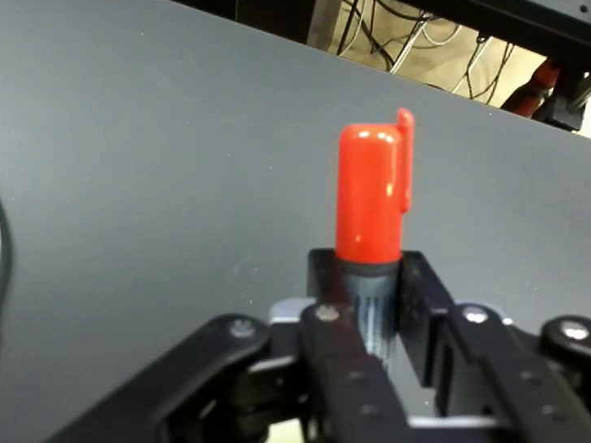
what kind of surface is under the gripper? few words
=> a plain dark grey tabletop
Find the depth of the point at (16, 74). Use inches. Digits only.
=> 13.3
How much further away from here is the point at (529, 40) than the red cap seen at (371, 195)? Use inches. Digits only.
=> 10.5
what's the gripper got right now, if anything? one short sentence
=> It's holding a marker or pen upright between its fingers.
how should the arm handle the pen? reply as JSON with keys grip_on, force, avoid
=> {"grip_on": "barrel", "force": "light but firm", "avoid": "pulling on the cap"}
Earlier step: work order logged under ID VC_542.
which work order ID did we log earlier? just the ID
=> VC_542
